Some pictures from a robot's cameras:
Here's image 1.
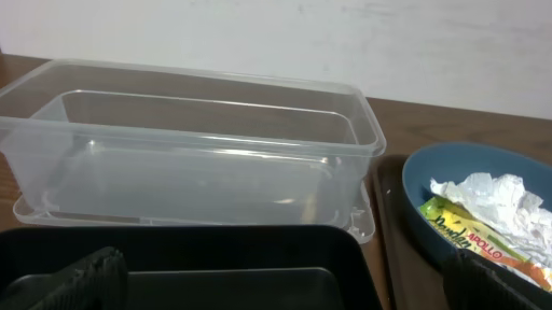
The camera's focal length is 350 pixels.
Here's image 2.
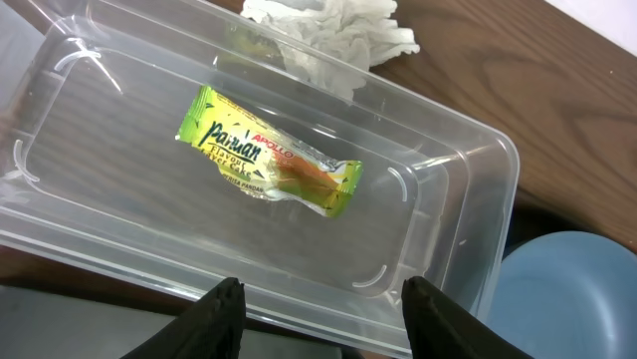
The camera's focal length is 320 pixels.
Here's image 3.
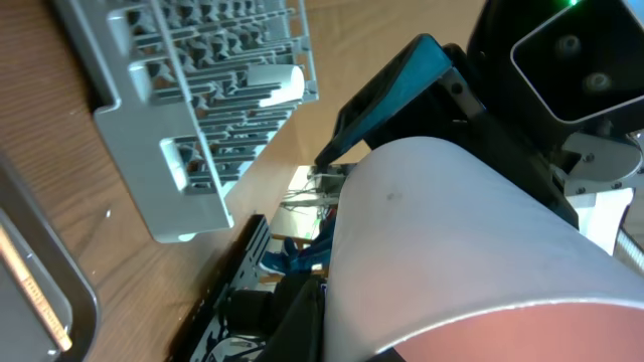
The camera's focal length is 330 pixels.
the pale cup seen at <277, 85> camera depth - 56 centimetres
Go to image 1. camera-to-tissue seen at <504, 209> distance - 33 centimetres
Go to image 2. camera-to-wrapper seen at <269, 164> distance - 23 centimetres
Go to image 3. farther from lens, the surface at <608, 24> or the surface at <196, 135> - the surface at <196, 135>
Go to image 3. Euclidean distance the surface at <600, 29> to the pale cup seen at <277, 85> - 49 centimetres
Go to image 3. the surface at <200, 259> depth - 46 centimetres
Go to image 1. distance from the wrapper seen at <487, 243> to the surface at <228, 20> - 47 centimetres
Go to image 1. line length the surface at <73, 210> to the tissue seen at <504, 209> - 40 centimetres
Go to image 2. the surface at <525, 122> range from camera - 31 centimetres
